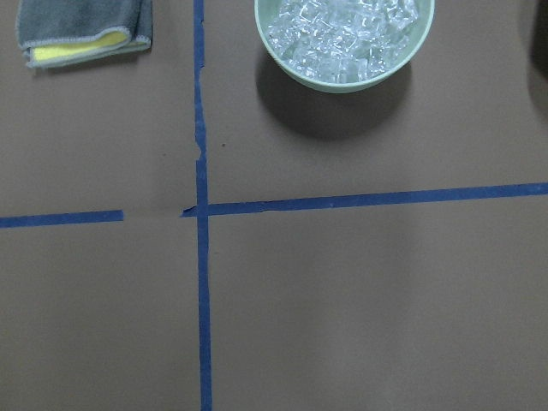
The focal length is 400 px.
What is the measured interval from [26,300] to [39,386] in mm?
75

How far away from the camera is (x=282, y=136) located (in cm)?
34.8

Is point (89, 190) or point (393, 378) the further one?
point (89, 190)

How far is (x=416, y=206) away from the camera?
33.2 cm

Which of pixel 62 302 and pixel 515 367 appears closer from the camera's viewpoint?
pixel 515 367

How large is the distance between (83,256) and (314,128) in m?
0.234

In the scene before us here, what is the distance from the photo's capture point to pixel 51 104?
37.0cm

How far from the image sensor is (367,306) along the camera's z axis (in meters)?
0.327

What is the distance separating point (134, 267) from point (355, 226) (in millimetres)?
195

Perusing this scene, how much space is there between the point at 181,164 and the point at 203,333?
0.147 metres

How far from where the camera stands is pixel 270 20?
1.028ft

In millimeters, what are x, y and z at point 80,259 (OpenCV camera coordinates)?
(-172, 49, 351)

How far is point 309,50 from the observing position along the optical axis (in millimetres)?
316

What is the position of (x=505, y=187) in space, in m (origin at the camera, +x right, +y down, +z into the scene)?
(0.191, -0.014, 0.328)

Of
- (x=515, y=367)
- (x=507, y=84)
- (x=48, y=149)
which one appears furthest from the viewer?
(x=48, y=149)

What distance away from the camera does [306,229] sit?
33.8 cm

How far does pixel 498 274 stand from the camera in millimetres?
321

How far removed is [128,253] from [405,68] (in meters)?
0.292

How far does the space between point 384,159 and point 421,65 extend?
9.0 centimetres

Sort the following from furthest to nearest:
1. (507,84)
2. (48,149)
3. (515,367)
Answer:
(48,149) > (507,84) > (515,367)

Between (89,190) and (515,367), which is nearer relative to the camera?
(515,367)

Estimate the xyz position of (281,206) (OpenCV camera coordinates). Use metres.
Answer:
(0.005, 0.002, 0.342)

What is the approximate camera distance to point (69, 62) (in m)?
0.370
